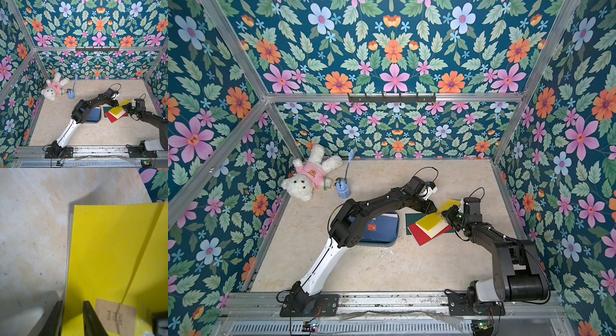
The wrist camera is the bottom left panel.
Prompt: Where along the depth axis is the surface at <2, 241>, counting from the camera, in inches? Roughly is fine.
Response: 3 inches

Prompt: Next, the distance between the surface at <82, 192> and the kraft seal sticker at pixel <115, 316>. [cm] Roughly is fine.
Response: 15 centimeters

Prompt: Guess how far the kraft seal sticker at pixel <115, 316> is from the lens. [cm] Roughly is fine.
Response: 9 centimeters

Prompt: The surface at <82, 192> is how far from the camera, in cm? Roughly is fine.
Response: 13 centimeters

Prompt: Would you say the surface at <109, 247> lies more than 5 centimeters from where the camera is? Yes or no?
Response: yes

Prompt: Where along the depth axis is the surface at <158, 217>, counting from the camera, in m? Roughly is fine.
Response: 0.10 meters

